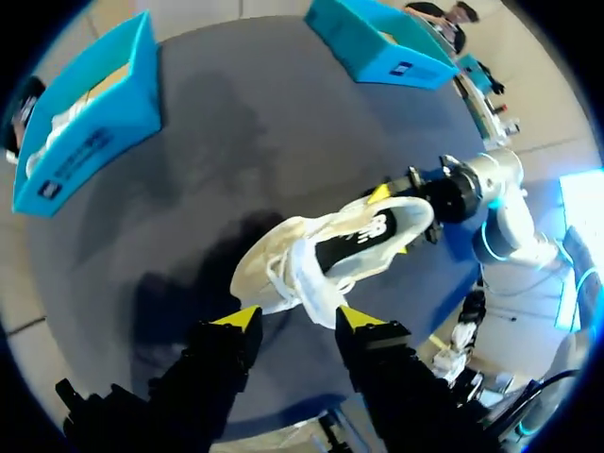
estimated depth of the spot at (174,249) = 255 millimetres
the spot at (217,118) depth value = 275 millimetres
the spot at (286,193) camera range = 302 millimetres
